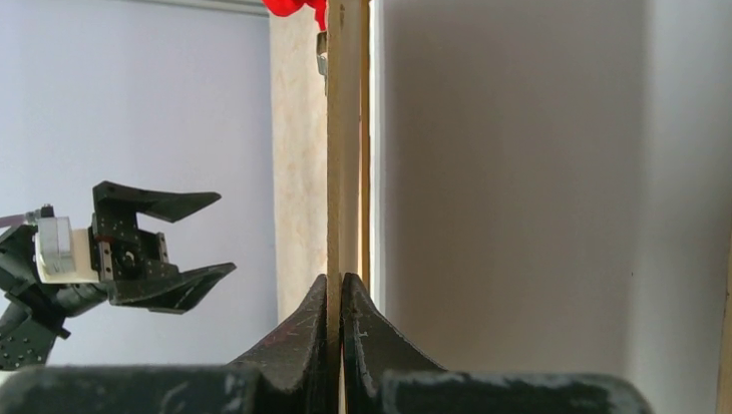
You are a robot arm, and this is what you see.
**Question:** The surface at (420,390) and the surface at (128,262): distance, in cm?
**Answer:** 50 cm

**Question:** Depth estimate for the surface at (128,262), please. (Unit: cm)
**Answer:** 45 cm

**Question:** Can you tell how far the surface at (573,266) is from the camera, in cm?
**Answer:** 21 cm

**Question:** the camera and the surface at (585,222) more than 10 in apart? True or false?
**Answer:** False

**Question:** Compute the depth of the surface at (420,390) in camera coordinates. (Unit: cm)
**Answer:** 3 cm

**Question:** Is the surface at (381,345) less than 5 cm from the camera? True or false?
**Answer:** False

